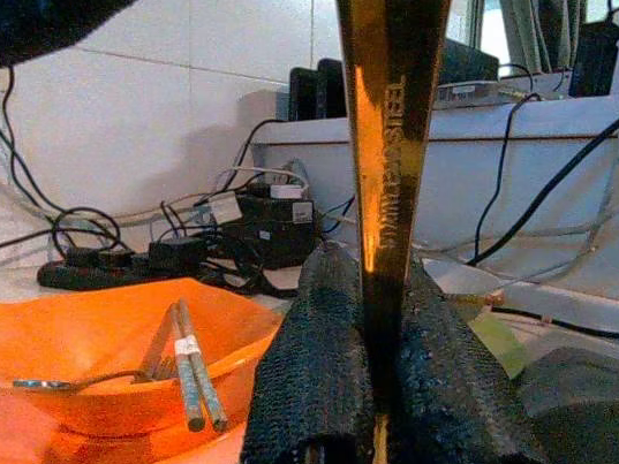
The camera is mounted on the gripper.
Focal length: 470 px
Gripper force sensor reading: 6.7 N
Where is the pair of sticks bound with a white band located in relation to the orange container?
The bound pair of sticks is resting in the orange container, leaning over its rim.

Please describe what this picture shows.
A gripper with dark, textured fingers holds a shiny gold-coloured utensil upright in front of an orange container holding utensils, with black cables and electrical devices near a white tiled wall.

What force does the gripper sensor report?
6.7 N

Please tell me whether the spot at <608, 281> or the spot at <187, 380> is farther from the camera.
Farther: the spot at <608, 281>

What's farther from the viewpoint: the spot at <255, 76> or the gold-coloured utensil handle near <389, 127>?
The spot at <255, 76> sits farther back.

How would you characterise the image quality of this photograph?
Grainy and somewhat soft

